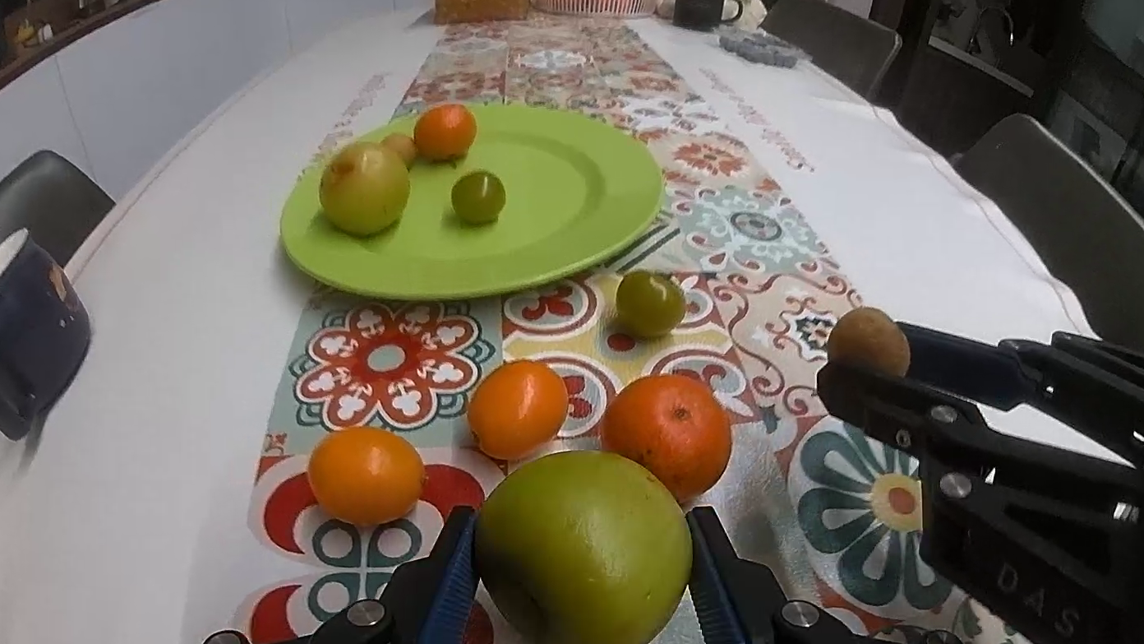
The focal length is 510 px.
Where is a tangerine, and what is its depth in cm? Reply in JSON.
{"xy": [667, 422], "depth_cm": 14.8}
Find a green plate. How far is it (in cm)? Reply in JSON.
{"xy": [580, 181], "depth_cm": 28.7}
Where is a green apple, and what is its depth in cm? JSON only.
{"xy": [366, 181], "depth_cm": 21.6}
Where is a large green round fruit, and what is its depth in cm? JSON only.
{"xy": [580, 544], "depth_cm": 9.0}
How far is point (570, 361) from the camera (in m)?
0.207
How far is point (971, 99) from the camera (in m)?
1.443
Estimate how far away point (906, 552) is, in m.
0.156
